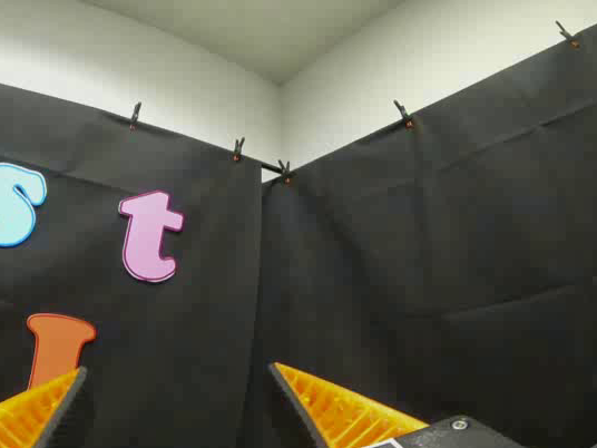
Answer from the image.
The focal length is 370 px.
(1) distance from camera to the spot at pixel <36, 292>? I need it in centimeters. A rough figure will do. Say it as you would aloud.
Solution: fifty-six centimetres
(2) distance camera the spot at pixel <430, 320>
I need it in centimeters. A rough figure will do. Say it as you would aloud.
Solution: seventy-six centimetres
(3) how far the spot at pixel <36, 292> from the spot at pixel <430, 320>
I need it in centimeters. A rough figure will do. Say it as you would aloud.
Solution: eighty-three centimetres
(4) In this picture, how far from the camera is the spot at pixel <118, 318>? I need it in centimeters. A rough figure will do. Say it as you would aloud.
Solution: sixty-seven centimetres
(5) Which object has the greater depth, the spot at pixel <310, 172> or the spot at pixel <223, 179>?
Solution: the spot at pixel <310, 172>
